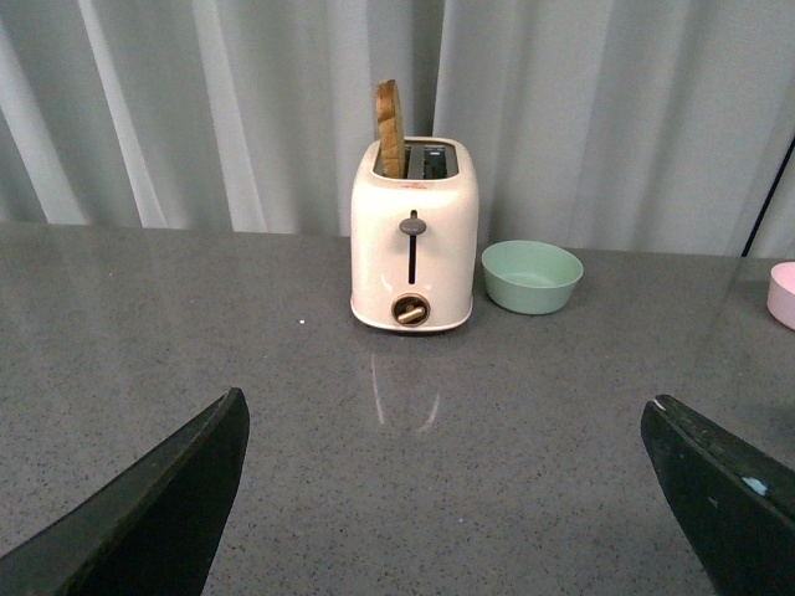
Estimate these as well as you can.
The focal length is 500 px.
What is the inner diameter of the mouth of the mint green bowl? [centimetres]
12.1

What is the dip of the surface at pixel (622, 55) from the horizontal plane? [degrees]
85

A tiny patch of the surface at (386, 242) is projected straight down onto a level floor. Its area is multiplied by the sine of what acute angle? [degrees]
1

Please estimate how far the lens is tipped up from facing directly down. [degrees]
60

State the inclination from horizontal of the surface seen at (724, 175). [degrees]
88

